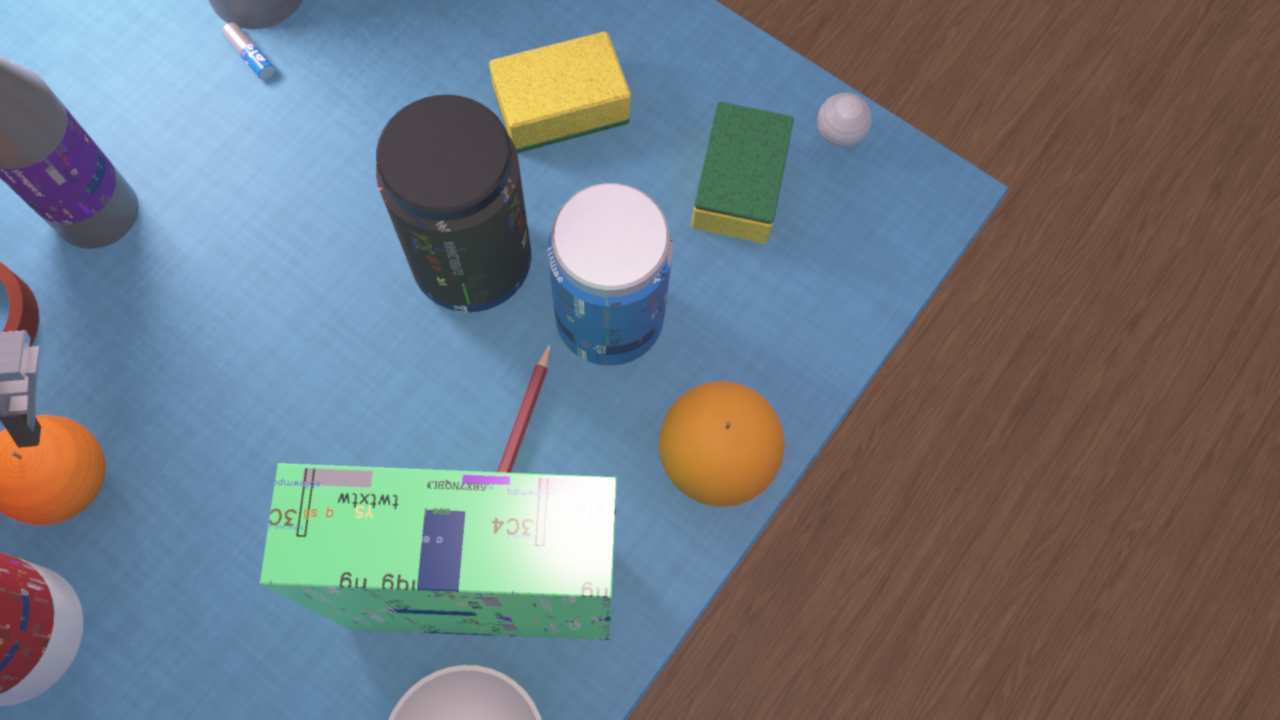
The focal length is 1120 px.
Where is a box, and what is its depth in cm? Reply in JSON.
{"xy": [444, 550], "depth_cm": 53.7}
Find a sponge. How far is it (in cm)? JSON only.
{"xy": [742, 172], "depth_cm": 79.5}
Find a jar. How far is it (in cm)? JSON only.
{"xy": [610, 273], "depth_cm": 66.1}
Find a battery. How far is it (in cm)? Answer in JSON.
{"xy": [248, 51], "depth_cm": 84.5}
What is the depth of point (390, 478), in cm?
54.8
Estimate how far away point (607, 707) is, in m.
0.707
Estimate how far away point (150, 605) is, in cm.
71.9
